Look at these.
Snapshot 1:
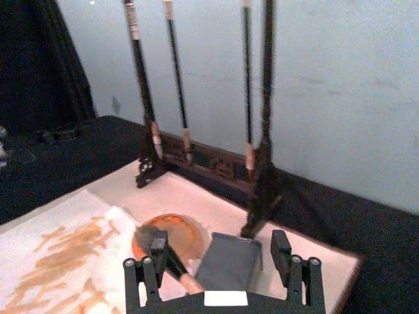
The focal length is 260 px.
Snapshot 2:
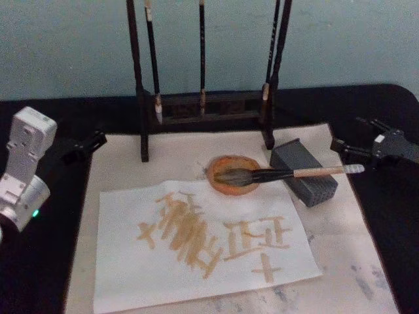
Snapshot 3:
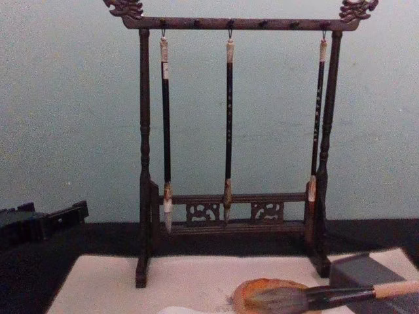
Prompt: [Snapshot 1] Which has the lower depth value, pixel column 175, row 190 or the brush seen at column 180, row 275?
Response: The brush seen at column 180, row 275

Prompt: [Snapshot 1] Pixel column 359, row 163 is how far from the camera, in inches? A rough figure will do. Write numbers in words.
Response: Sixteen inches

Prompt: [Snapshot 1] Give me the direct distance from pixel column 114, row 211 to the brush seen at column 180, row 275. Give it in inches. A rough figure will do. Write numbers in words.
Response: Nine inches

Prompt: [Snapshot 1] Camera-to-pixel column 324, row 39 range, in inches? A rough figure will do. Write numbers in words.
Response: Fifteen inches

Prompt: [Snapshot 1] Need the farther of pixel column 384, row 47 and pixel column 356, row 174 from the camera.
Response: Pixel column 356, row 174

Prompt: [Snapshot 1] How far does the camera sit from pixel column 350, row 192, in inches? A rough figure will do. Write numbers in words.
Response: Seventeen inches

